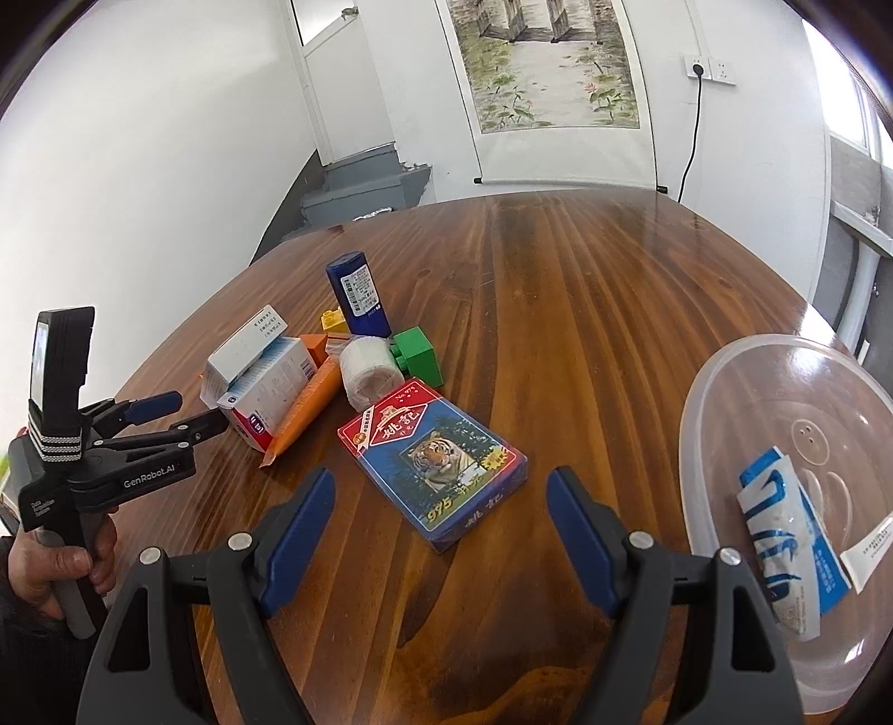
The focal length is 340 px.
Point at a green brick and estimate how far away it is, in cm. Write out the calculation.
Location: (419, 354)
Edge pixels: (400, 368), (435, 353)
Span in the image = sqrt((435 - 400)**2 + (368 - 353)**2) = 38 px
Actual span ~ 2.4 cm
Depth = focal length * actual span / span in the image = 340 * 2.4 / 38 = 21.5 cm
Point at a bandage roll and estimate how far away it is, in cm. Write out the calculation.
Location: (369, 374)
Edge pixels: (343, 381), (394, 359)
Span in the image = sqrt((394 - 343)**2 + (381 - 359)**2) = 56 px
Actual span ~ 3.5 cm
Depth = focal length * actual span / span in the image = 340 * 3.5 / 56 = 21.2 cm
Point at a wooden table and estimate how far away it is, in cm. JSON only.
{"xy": [614, 313], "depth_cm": 25.5}
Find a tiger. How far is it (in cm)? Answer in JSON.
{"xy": [436, 460], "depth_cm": 16.0}
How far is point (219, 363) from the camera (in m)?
0.190
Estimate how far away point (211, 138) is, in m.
1.154
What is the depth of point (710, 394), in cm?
13.6
